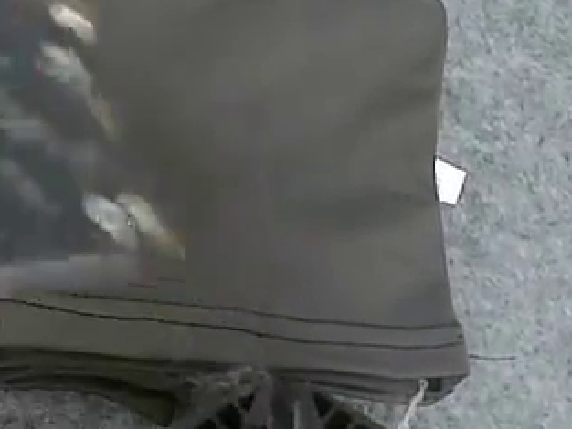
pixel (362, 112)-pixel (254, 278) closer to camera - Pixel (254, 278)
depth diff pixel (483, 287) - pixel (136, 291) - 3.8 inches
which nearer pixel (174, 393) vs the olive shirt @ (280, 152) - Pixel (174, 393)
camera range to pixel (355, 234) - 10.6 inches
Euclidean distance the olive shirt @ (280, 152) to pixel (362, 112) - 1.5 inches
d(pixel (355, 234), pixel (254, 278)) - 1.6 inches
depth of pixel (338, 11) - 12.1 inches
